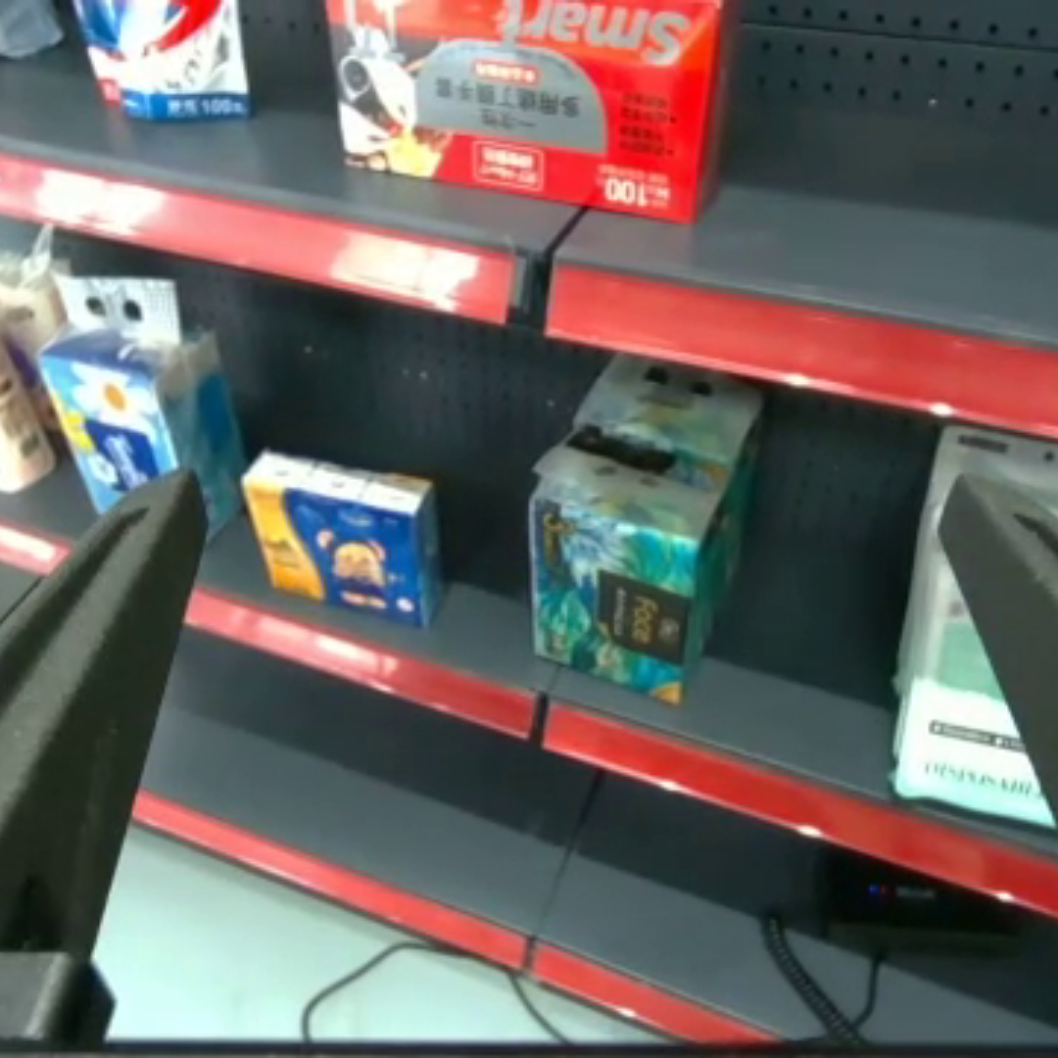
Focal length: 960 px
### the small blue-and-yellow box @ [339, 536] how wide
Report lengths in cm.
My estimate is 16.0 cm.

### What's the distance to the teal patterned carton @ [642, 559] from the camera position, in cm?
Looks like 69.9 cm.

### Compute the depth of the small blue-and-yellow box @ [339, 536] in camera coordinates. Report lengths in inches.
31.6 in from the camera.

